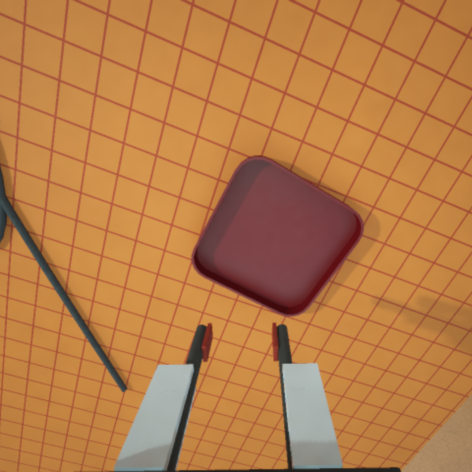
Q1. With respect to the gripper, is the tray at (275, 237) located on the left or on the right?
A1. Right.

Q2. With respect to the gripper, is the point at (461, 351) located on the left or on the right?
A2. Right.

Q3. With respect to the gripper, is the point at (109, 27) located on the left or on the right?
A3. Left.

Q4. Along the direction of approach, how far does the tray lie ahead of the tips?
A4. 4.2 inches.

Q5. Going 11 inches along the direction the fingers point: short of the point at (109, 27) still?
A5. No.

